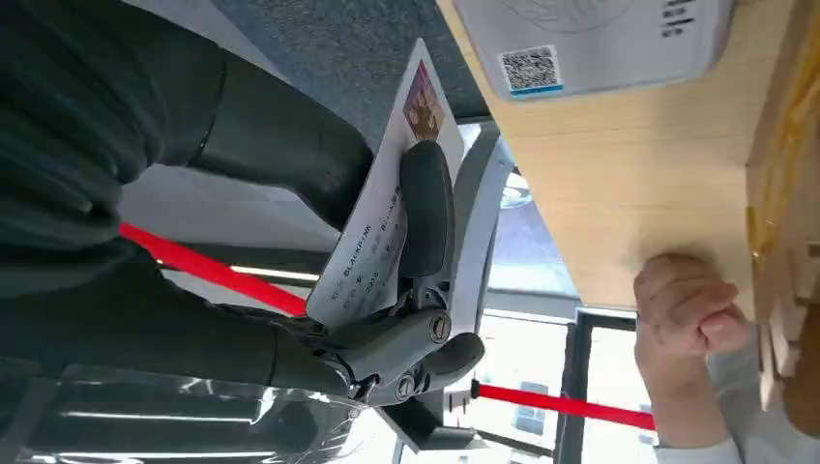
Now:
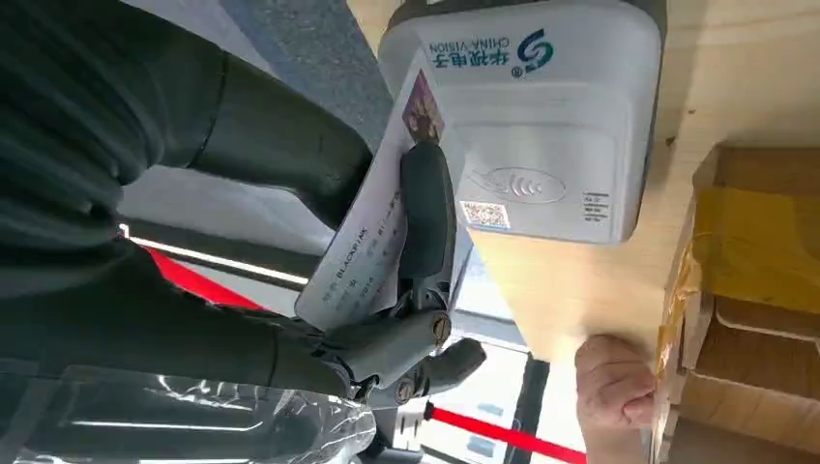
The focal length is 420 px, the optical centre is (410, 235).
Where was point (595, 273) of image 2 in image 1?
[657, 162]
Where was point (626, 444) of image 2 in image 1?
[693, 380]
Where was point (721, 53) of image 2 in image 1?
out of view
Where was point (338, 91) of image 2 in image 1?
[341, 75]
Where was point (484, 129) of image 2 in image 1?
out of view
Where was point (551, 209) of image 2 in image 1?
[617, 30]
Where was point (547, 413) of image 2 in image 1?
[595, 382]
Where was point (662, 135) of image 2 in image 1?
out of view
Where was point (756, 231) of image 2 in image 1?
out of view
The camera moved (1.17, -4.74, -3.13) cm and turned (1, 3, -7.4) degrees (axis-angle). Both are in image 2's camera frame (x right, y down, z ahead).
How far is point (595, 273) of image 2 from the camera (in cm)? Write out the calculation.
Match in image 1: (657, 162)
Lens distortion: small
Corrected for the turn = (657, 162) rotated by (-1, -3, 7.4) degrees = (634, 201)
Parallax in y = 201 − 273 = -72 px
Pixels from centre = 201 − 235 = -34 px
Depth = (focal length × move down − pixels from centre × move ahead) / parallax = (420 × (-4.74) − (-34) × (-3.13)) / (-72) = (-1990.8 − 106.42) / (-72) = -2097.22 / (-72) = 29.1 cm
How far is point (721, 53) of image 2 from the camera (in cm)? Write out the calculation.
Match in image 1: out of view, so can't triangulate
Depth ≈ 12.7 cm
